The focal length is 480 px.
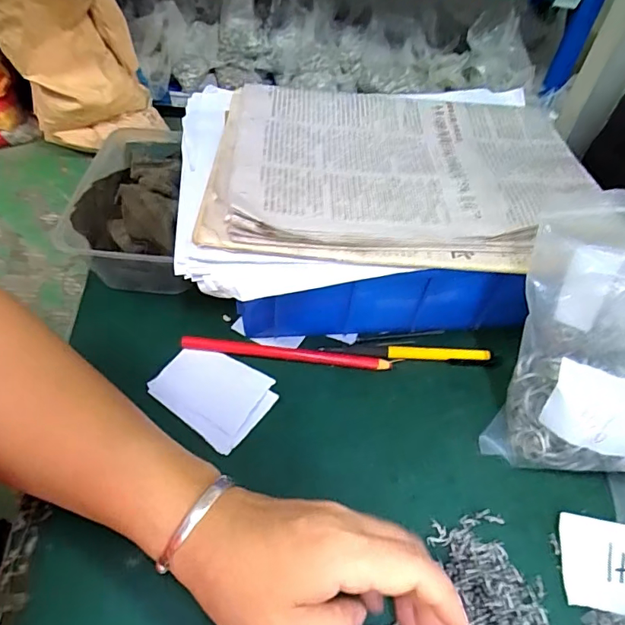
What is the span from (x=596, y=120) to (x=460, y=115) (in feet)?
0.369

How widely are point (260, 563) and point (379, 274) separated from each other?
17.9 cm

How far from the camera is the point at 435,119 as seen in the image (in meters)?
0.413

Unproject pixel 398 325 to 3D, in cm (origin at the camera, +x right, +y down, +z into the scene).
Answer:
(6.8, 1.0, 38.2)

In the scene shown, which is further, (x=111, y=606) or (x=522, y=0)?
(x=522, y=0)

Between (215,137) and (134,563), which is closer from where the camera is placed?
(134,563)

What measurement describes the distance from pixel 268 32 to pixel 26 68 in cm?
77.9

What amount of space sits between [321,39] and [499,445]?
1.721 metres

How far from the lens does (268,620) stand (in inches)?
8.08

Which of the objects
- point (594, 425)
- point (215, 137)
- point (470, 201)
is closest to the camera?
point (594, 425)

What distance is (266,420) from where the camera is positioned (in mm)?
336

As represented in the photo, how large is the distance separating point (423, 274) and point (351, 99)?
183 millimetres

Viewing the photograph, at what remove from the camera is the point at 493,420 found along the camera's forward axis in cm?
34.8

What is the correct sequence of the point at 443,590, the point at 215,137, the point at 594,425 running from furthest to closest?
the point at 215,137
the point at 594,425
the point at 443,590

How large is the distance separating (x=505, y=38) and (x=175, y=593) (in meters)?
1.816

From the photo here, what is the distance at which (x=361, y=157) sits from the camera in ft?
1.221

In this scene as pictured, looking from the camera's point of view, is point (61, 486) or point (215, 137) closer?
point (61, 486)

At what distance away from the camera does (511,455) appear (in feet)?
1.090

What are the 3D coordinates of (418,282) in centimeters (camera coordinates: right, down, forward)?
(7.4, -2.1, 33.7)

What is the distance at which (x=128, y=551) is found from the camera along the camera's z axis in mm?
280

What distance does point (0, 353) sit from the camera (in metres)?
0.241

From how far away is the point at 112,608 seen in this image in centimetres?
26.1

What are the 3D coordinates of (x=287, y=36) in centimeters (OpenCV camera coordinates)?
(-8.5, -94.4, 165.6)
